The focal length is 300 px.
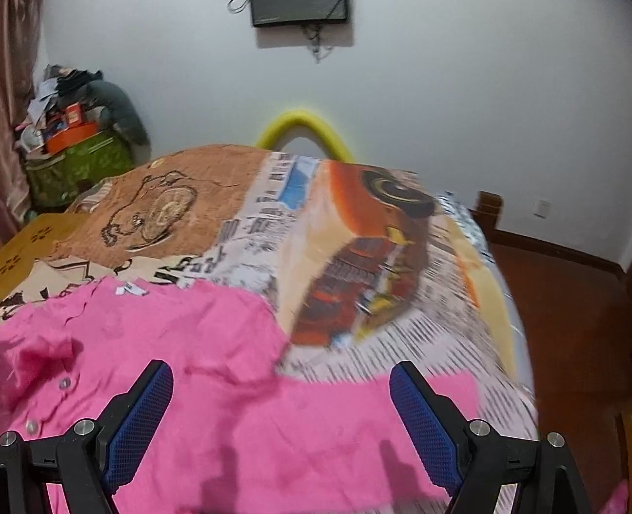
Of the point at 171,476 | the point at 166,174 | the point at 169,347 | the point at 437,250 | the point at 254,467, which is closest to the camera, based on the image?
the point at 171,476

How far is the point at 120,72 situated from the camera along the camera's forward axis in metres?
1.162

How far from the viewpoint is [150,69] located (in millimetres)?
1157

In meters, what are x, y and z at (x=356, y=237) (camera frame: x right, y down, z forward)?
(0.059, -0.029, 0.442)

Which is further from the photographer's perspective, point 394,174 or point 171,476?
point 394,174

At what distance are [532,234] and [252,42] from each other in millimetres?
1653

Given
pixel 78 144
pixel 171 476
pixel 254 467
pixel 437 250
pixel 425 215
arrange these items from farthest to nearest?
pixel 78 144
pixel 425 215
pixel 437 250
pixel 254 467
pixel 171 476

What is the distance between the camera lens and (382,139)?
1.247m

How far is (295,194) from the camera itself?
0.545 meters

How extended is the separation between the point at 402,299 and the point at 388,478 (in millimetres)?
161

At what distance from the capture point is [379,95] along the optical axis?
113.2 centimetres

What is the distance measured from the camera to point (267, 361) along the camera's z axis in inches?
8.33

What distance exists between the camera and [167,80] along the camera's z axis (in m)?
1.194

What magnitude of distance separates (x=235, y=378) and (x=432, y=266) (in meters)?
0.303

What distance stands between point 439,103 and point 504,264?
32.12 inches

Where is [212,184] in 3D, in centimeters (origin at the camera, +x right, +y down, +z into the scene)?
(-20.1, -14.7, 56.3)

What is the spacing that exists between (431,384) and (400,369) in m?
0.110

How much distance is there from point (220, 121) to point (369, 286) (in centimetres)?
133.6

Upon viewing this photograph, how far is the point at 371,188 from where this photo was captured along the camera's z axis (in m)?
0.537

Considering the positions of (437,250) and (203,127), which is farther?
(203,127)

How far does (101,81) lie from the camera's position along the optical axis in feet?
3.465

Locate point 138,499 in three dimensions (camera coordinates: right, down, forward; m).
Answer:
(-0.110, 0.155, 0.121)

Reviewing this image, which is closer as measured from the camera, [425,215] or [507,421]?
[507,421]
